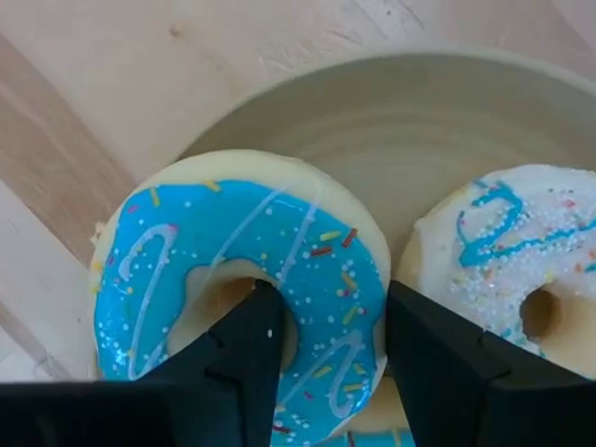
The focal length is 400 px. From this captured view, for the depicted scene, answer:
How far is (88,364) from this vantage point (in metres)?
0.15

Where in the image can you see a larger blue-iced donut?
(162, 267)

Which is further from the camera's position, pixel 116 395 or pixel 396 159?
pixel 396 159

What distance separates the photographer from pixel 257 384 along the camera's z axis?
2.79 inches

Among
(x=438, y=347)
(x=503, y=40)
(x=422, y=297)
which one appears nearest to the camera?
(x=438, y=347)

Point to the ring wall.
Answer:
(335, 278)

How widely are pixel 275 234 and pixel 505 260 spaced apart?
5.3 centimetres

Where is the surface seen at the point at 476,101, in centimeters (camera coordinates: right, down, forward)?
(5.7, -3.9, 13.1)

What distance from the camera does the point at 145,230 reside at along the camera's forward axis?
0.293ft

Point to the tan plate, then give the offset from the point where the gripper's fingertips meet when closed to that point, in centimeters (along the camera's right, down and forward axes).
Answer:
(391, 118), offset (2.2, -5.4, 2.4)

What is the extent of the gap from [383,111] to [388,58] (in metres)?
0.02

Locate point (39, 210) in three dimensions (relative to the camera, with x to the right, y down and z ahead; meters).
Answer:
(-0.095, -0.005, 0.146)

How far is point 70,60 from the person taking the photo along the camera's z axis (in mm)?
138

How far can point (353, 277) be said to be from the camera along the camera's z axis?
0.09 m

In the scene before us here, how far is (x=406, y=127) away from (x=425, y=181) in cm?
1.9

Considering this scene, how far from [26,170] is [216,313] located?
0.10 meters

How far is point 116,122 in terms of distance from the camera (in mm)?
140

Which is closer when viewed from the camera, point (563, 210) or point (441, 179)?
point (563, 210)

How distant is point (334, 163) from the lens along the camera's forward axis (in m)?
0.14

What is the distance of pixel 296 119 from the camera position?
0.444 ft
